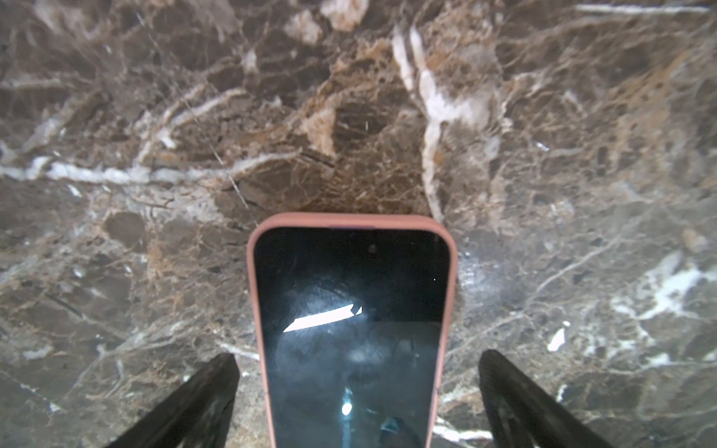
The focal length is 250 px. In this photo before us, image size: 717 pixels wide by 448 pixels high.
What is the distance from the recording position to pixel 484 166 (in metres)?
0.089

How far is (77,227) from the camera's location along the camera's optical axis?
0.322 feet

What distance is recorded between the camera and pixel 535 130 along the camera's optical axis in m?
0.086

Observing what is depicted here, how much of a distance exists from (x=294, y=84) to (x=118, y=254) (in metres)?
0.095

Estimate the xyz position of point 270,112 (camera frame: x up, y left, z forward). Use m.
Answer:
(0.035, 0.030, 0.085)

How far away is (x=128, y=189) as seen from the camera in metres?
0.093

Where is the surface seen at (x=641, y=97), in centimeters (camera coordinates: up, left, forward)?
(3.8, -9.3, 8.2)

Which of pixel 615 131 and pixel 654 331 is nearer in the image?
pixel 615 131

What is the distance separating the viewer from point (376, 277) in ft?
0.297

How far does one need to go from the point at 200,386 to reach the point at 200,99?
0.085m

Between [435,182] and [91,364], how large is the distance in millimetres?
173

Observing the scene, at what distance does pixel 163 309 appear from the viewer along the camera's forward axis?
108mm

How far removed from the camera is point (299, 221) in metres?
0.085

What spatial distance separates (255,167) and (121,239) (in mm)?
63

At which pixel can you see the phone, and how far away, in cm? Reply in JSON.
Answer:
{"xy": [351, 329], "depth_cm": 9.8}

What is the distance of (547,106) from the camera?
0.084 meters
